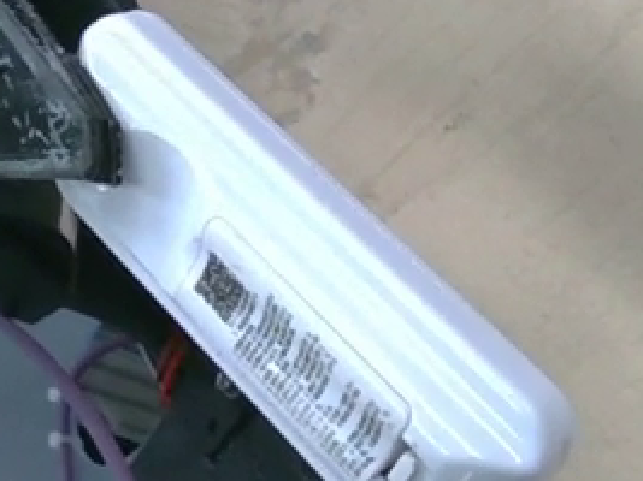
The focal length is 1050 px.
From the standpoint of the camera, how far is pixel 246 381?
0.664 feet

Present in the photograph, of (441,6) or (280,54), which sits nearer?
(441,6)

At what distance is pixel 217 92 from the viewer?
0.684 feet

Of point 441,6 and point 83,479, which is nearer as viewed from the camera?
point 441,6

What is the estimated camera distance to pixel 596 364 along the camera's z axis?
13.22 inches

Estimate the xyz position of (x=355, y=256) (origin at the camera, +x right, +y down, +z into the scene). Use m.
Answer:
(0.006, 0.003, 0.189)

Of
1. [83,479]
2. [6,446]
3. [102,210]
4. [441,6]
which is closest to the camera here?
[102,210]

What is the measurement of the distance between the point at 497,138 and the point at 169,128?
219 mm

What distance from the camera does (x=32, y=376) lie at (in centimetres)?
59.6

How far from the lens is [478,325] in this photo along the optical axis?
0.603 feet

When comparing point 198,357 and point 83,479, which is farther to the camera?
point 83,479

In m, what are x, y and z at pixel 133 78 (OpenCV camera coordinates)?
(-0.037, -0.032, 0.211)

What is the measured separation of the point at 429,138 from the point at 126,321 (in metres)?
0.163

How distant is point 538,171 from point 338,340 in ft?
0.708

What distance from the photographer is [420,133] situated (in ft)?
1.435

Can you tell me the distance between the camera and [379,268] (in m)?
0.188

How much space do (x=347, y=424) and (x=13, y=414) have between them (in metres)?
0.455

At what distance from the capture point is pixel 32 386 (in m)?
0.592

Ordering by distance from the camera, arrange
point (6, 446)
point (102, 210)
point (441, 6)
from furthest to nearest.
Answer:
1. point (6, 446)
2. point (441, 6)
3. point (102, 210)

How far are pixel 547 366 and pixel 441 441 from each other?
0.598 feet

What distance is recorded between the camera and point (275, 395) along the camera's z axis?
19.6cm

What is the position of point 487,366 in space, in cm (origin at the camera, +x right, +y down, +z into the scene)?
(2.8, 2.2, 17.7)

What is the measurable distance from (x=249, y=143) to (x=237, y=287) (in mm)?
27
